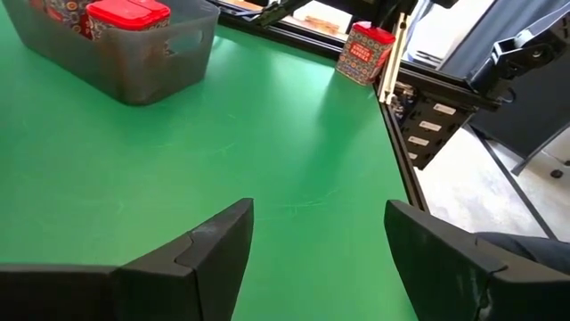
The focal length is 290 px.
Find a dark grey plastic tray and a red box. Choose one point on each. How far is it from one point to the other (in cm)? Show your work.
Dark grey plastic tray: pixel (123, 62), depth ≈ 25.7 cm
Red box: pixel (370, 40), depth ≈ 44.5 cm
Offset in the image plane ≈ 29.4 cm
Depth offset = 44.5 - 25.7 = 18.8 cm
Total distance = √(offset in the image plane² + depth offset²) = √(29.4² + 18.8²) = 34.9 cm
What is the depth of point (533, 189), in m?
1.795
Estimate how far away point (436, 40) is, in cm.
243.3
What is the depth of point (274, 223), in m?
0.244
